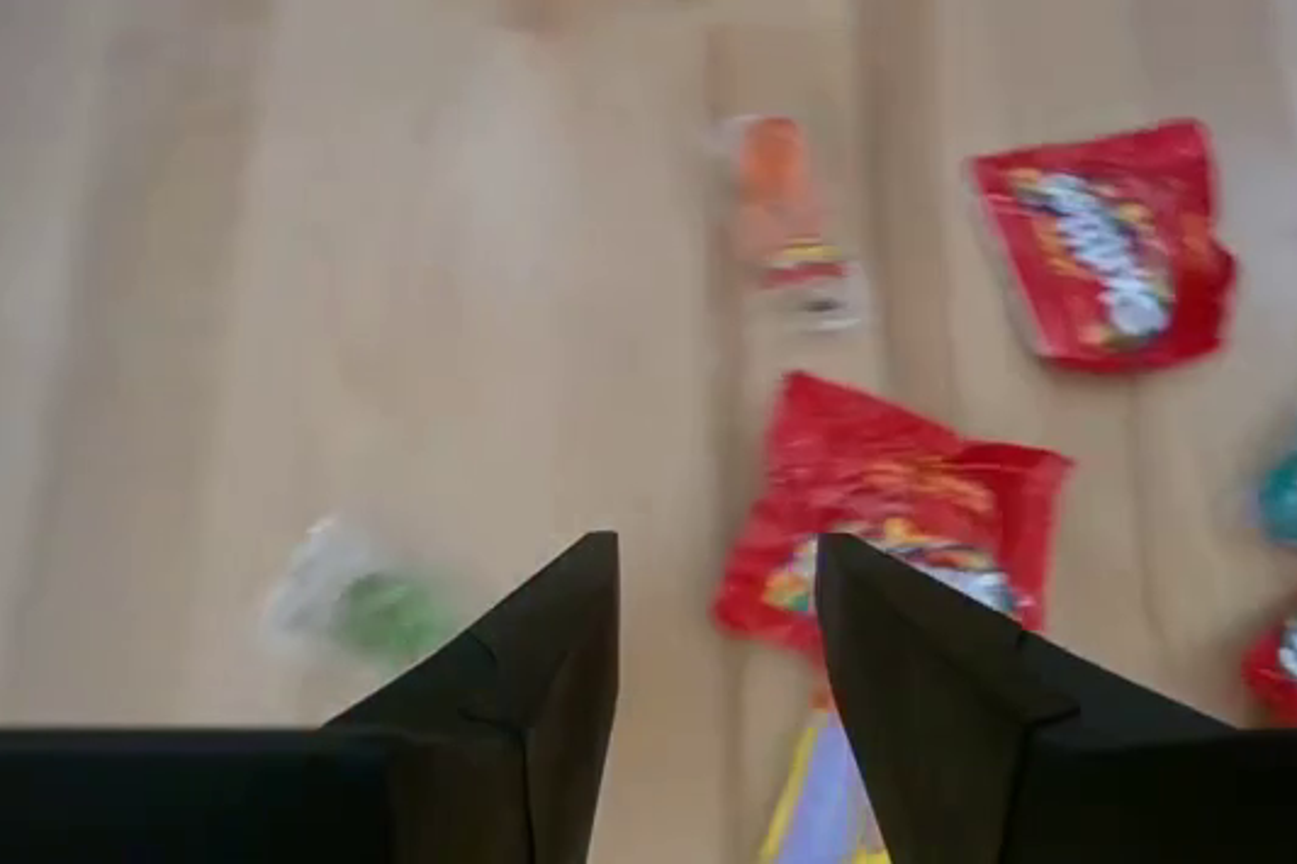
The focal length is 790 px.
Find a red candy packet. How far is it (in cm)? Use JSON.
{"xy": [1098, 208], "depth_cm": 22.7}
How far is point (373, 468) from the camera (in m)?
0.215
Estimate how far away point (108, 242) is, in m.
0.229
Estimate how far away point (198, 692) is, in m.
0.200
